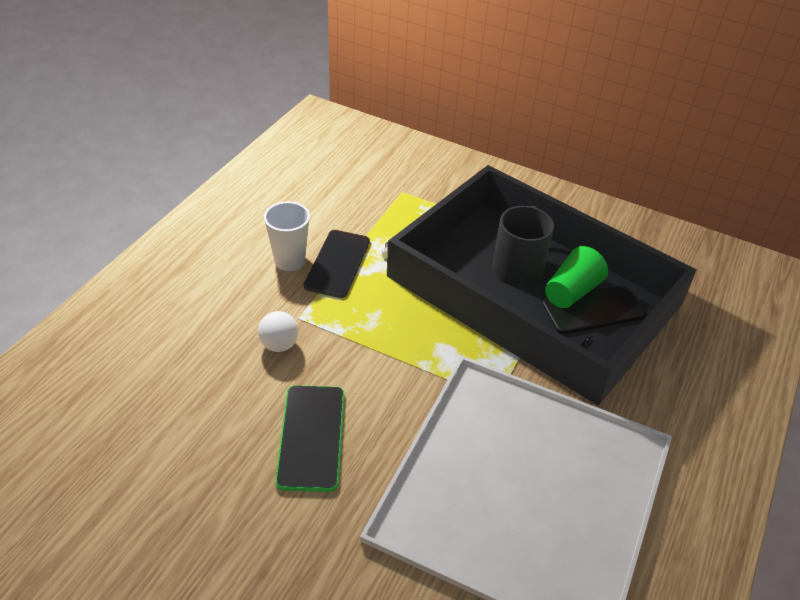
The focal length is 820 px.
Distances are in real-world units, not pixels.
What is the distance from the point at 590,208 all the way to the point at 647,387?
396 millimetres

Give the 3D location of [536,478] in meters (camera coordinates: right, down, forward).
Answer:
(0.172, 0.225, 1.027)

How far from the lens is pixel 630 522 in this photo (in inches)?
38.94

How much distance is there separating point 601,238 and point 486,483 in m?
0.47

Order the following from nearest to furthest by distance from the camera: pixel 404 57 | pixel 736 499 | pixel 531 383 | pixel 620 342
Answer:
1. pixel 736 499
2. pixel 531 383
3. pixel 620 342
4. pixel 404 57

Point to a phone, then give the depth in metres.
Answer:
[311, 439], 1.048 metres

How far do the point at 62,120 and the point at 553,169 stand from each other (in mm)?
1766

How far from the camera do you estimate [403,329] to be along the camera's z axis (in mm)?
1198

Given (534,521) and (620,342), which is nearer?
(534,521)

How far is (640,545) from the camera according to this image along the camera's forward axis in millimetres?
959

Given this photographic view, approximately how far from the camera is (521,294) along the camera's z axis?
4.125ft

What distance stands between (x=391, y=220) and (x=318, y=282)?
197mm

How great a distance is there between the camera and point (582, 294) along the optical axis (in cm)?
121.6

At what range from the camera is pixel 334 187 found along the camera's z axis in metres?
1.43

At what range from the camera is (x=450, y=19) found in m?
1.49

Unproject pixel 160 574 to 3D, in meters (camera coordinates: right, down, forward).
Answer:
(-0.270, 0.310, 0.920)

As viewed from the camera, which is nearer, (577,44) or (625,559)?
(625,559)

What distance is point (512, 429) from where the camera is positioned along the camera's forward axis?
107.8 centimetres
